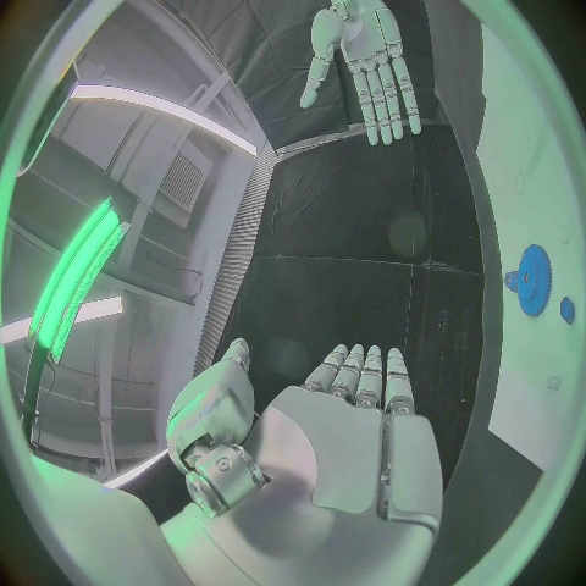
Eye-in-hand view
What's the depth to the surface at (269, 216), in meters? 1.108 meters
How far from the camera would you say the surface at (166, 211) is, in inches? 46.1 inches
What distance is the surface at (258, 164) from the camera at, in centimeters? 136.2 centimeters
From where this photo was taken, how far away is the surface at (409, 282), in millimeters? 629 millimeters
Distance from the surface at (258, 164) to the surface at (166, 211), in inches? 36.6 inches
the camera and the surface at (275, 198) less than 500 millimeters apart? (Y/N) N
